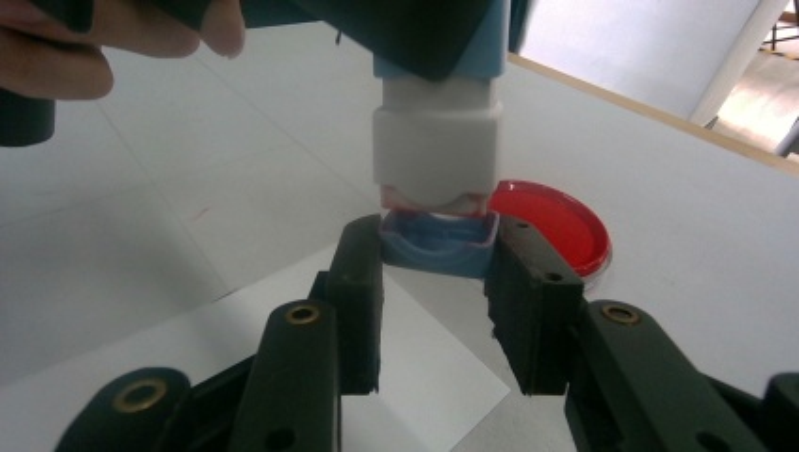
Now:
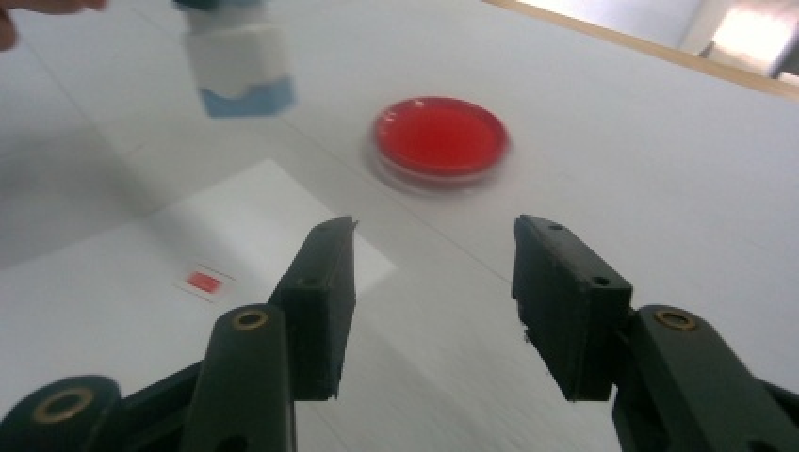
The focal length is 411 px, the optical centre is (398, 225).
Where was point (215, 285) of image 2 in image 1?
hidden
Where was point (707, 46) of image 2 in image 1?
[712, 119]
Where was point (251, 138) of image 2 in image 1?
[327, 211]
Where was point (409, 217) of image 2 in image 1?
hidden
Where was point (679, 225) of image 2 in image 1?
out of view
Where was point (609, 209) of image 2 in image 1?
[731, 331]
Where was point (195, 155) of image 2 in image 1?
[267, 227]
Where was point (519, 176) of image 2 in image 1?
[623, 280]
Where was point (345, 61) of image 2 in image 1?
hidden
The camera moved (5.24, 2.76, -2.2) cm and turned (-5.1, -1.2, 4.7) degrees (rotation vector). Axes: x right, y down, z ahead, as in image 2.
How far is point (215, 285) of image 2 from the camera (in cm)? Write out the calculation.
In image 1: hidden, so can't triangulate
Estimated depth ~ 16.8 cm
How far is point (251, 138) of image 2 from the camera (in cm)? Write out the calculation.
In image 1: (327, 211)
Lens distortion: small
Corrected for the turn = (327, 211) rotated by (5.1, 1.2, -4.7) degrees = (333, 180)
Parallax in x = 333 - 251 = 82 px
Pixels from centre = 333 - 398 = -65 px
Depth = (focal length * move right - pixels from centre * move ahead) / parallax = (411 * 5.24 - (-65) * (-2.2)) / 82 = (2153.64 - 143) / 82 = 2010.64 / 82 = 24.5 cm
